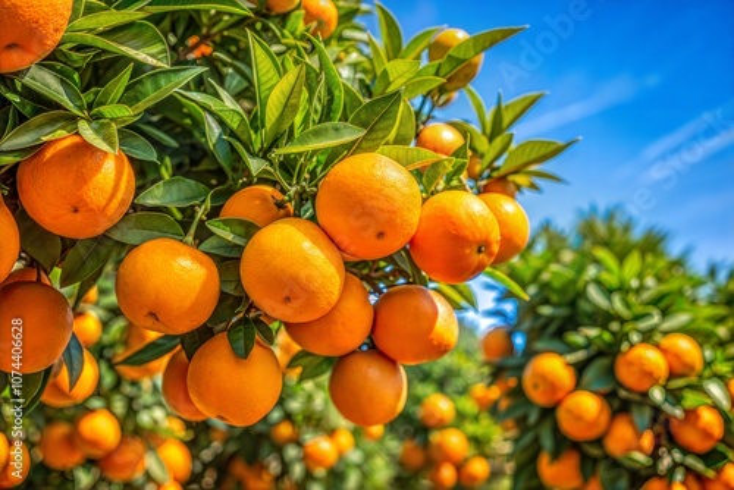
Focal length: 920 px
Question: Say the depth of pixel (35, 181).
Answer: 56.9 cm

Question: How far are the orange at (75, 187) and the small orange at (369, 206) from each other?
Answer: 18.0 cm

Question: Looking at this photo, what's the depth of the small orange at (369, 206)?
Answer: 57.7 cm

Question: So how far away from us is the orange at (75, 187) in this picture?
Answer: 56.2 cm

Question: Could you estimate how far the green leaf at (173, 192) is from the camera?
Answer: 62.5 cm

